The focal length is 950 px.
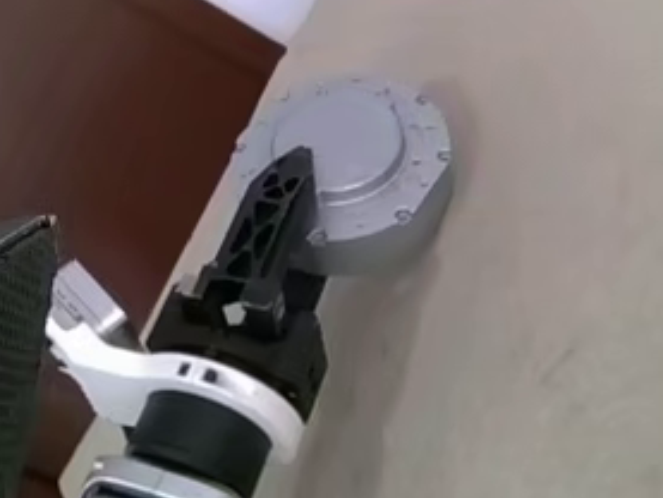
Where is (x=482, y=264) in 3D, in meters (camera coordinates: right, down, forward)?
(0.055, 0.005, 0.353)

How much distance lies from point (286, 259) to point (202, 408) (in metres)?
0.07

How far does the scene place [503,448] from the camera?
0.30 meters

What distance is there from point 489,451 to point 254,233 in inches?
4.49

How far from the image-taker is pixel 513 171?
35.7 cm

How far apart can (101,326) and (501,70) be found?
0.645 feet

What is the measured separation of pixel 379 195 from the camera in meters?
0.37

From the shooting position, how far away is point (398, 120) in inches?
15.13

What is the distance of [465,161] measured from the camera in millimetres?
394

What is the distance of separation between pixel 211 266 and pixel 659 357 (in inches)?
6.45

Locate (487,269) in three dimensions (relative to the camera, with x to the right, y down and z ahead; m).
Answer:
(0.056, 0.007, 0.348)

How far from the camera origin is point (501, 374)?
0.32 meters

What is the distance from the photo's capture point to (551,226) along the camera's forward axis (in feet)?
1.06

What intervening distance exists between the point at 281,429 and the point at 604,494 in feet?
0.37

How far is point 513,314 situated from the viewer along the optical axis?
32.3 cm

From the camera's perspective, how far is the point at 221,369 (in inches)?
12.91

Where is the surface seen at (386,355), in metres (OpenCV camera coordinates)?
(0.022, 0.042, 0.387)
